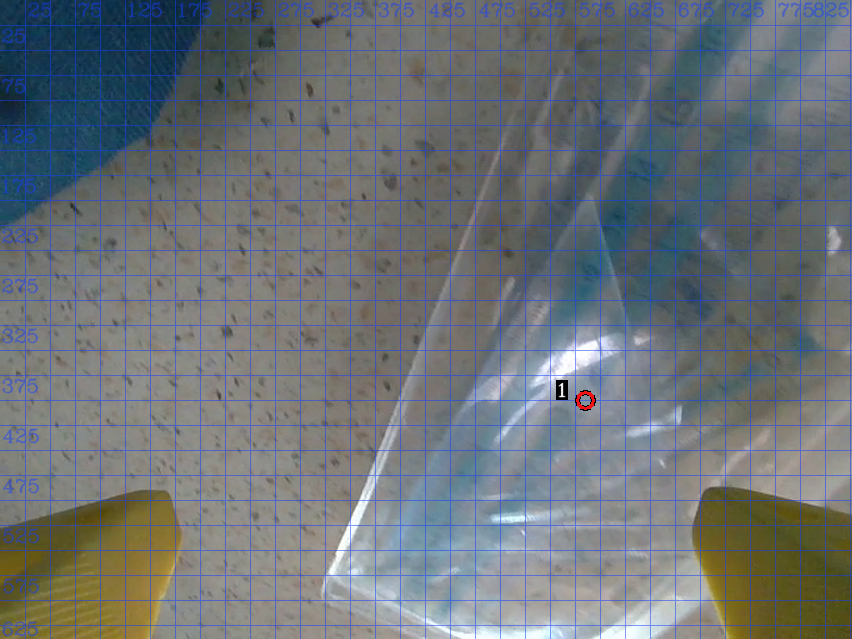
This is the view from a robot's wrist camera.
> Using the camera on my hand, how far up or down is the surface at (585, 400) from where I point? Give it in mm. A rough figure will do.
6 mm up
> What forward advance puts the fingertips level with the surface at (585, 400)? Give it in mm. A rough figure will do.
28 mm
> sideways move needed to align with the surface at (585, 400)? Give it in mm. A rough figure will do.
33 mm to the right
